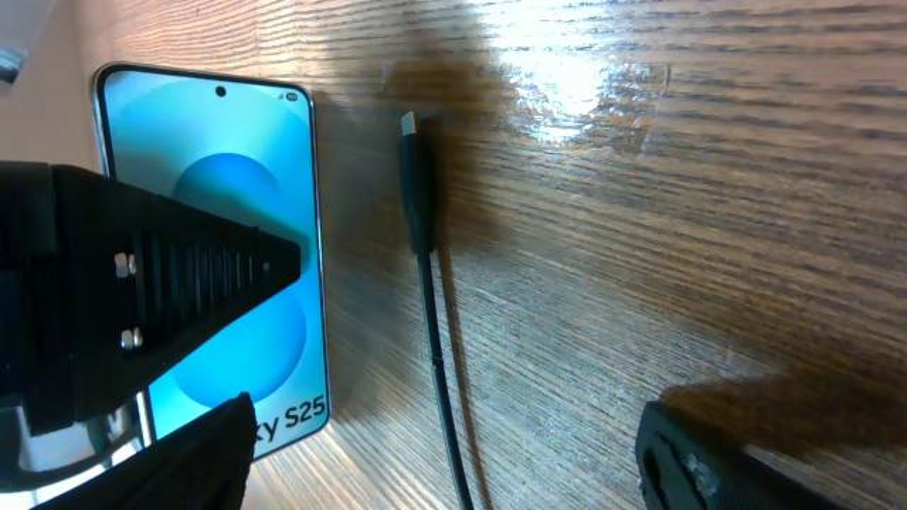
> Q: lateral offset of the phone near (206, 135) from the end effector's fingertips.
Probably 8.0 centimetres to the left.
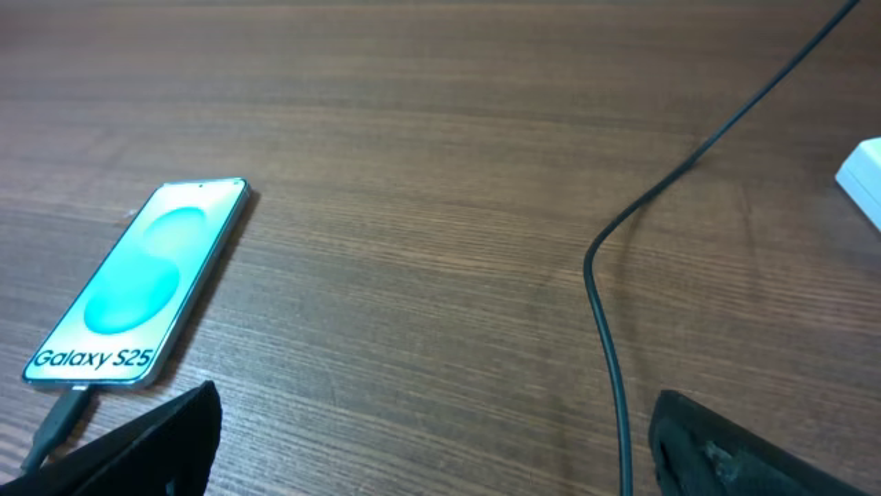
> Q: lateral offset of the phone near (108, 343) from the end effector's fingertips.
Probably 16.0 centimetres to the left.
